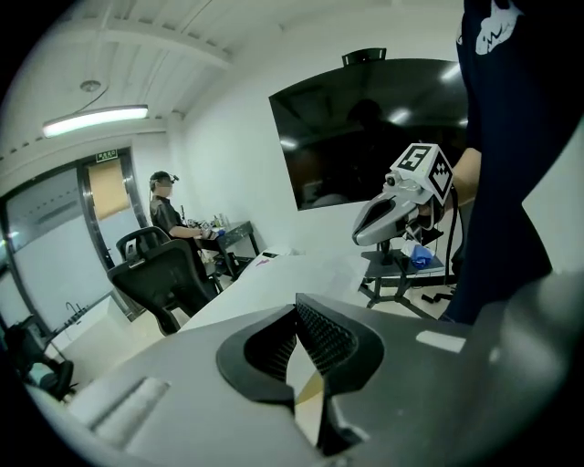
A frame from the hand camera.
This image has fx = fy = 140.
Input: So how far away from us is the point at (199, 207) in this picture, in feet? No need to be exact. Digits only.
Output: 7
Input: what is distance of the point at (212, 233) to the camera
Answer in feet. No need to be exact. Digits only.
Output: 4
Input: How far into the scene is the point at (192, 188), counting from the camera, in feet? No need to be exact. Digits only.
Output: 6
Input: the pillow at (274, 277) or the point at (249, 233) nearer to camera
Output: pillow at (274, 277)
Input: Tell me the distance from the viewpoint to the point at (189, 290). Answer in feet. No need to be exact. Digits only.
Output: 2
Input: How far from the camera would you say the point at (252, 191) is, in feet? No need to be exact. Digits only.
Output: 5
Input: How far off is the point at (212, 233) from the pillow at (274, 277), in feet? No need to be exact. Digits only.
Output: 3
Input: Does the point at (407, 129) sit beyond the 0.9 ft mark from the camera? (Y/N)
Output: Y
